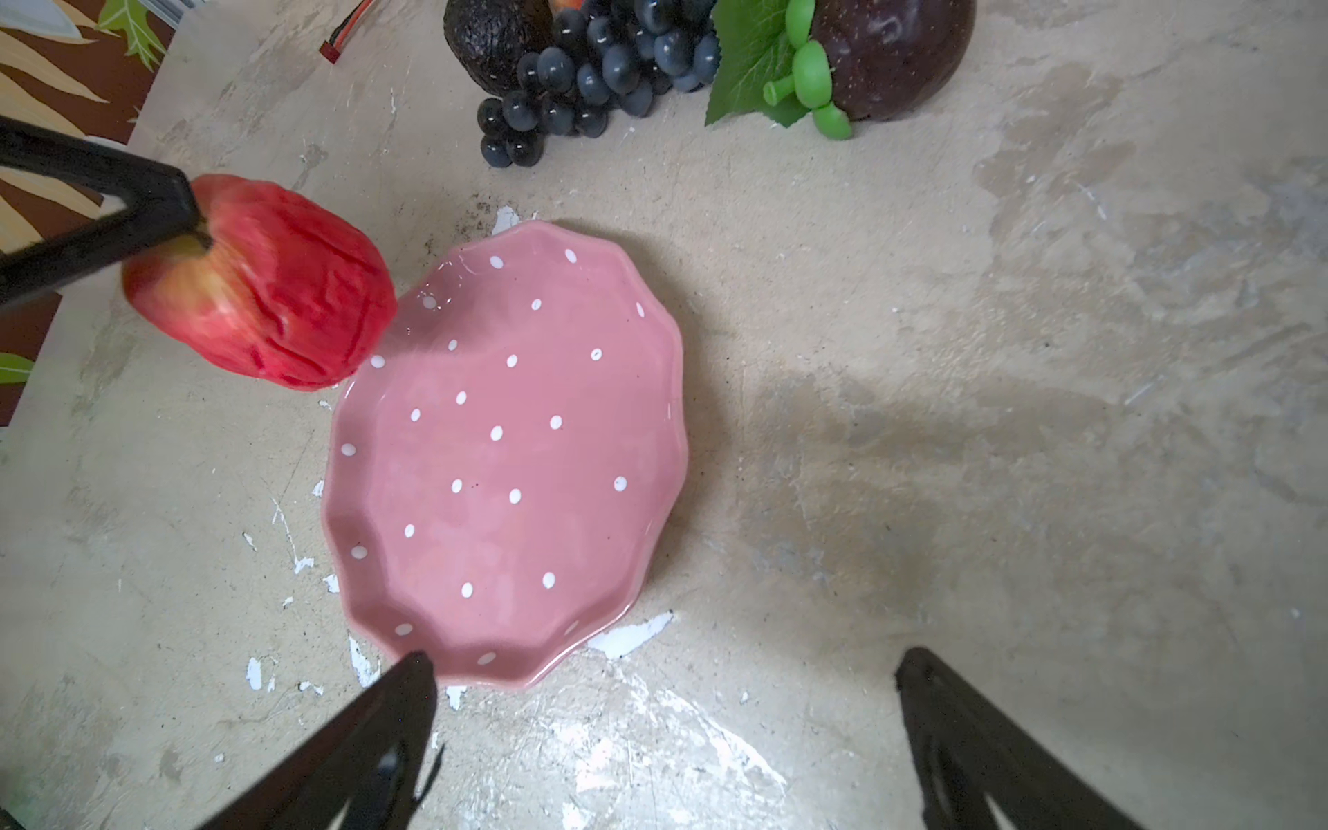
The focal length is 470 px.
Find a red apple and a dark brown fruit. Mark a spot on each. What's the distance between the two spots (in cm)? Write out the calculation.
Red apple: pixel (274, 292), depth ≈ 15.2 cm
Dark brown fruit: pixel (892, 56), depth ≈ 16.4 cm
Difference in the image plane ≈ 22.3 cm
Depth difference = 16.4 - 15.2 = 1.2 cm
Straight-line distance = √(difference in the image plane² + depth difference²) = √(22.3² + 1.2²) = 22.3 cm
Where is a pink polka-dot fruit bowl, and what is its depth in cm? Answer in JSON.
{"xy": [509, 462], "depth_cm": 21.8}
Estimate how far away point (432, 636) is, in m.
0.207
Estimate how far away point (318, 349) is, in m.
0.167
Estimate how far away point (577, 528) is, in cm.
19.8
